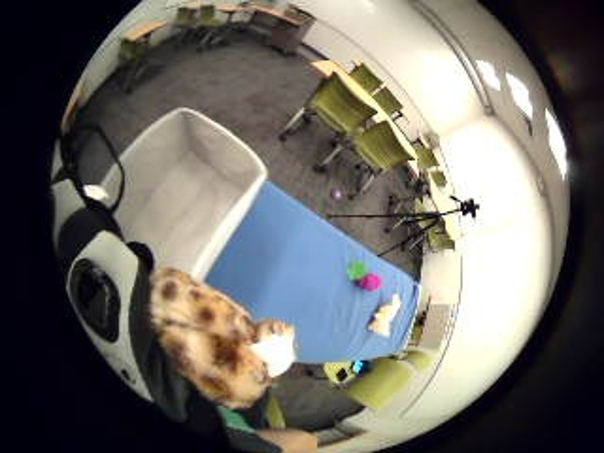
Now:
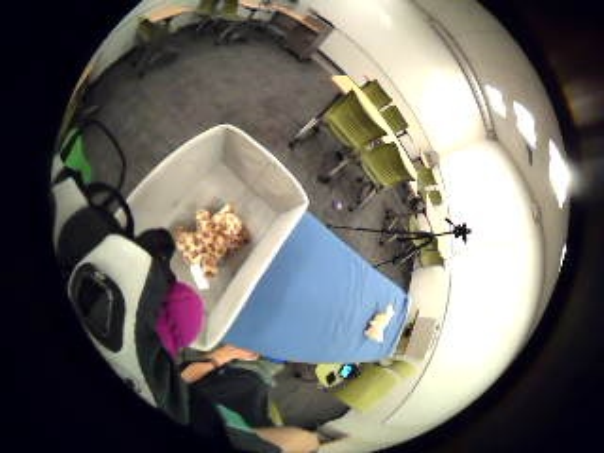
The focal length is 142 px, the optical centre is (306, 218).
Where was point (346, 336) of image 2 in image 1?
[347, 331]
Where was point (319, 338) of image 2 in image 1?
[315, 334]
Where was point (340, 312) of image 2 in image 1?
[337, 304]
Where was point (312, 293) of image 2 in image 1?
[300, 283]
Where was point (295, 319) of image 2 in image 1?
[283, 313]
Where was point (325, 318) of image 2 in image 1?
[319, 311]
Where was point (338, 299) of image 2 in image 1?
[333, 289]
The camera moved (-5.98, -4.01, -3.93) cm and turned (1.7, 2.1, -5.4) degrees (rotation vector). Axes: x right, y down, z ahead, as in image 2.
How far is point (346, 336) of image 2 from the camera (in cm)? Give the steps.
Match in image 1: (347, 331)
Lens distortion: too large to triangulate
Estimated depth ≈ 39.8 cm
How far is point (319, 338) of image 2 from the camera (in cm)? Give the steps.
Match in image 1: (315, 334)
Lens distortion: too large to triangulate
Estimated depth ≈ 35.3 cm
